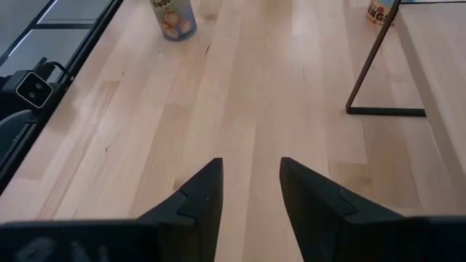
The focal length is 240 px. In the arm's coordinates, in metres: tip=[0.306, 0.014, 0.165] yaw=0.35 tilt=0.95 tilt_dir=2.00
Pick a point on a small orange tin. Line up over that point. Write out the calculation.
Small orange tin: pixel (381, 10)
Spot straight below the gripper: (259, 237)
Gap right in the image ≈ 0.226 m
Gap up in the image ≈ 0.341 m
Image right, in the arm's axes = (cos(yaw), sin(yaw)) = (cos(0.35), sin(0.35)) = (0.939, 0.343)
Image up, in the arm's axes = (-sin(yaw), cos(yaw)) = (-0.343, 0.939)
Move = gap right × image right + gap up × image up = 0.226 × (0.939, 0.343) + 0.341 × (-0.343, 0.939) = (0.095, 0.398) m
Goal = tip + move = (0.306, 0.014) + (0.095, 0.398) = (0.401, 0.412) m
Distance to move = √(0.095² + 0.398²) = 0.409 m
Already lined up (within 0.02 m)? 0.409 ≥ 0.02, so no
